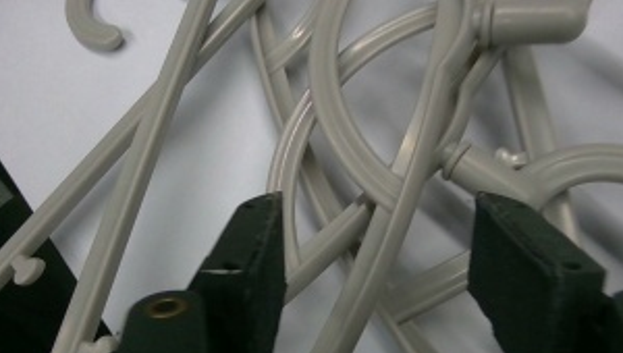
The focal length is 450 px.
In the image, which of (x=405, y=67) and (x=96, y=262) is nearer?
(x=96, y=262)

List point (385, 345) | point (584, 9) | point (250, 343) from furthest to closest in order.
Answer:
point (385, 345) > point (584, 9) > point (250, 343)

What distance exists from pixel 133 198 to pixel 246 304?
10.5 cm

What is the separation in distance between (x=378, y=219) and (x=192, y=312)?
7.3 cm

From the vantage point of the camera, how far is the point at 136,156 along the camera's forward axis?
0.536 ft

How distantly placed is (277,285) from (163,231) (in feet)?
0.312

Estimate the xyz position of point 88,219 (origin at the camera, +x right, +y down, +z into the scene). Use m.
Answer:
(-0.085, 0.017, 0.178)

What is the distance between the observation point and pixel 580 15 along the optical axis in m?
0.120

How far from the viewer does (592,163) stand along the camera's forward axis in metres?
0.121

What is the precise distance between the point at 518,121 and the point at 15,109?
205mm

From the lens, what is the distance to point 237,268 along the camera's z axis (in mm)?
74

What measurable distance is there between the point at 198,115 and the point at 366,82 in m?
0.069

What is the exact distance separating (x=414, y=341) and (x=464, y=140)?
0.242 feet

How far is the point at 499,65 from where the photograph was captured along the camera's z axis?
0.558 ft

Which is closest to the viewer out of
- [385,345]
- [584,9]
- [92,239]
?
[584,9]

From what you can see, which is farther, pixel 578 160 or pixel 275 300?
pixel 578 160

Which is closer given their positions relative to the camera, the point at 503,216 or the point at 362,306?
the point at 503,216

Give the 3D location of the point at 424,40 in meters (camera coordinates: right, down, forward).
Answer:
(0.046, -0.054, 0.181)

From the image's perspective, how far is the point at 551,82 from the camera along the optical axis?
0.164 m

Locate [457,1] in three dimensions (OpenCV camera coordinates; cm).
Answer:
(4.8, -5.7, 14.6)

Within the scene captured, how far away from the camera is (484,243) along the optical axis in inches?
3.58

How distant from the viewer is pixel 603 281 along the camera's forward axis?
6.5cm

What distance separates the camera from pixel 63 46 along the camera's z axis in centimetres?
21.4
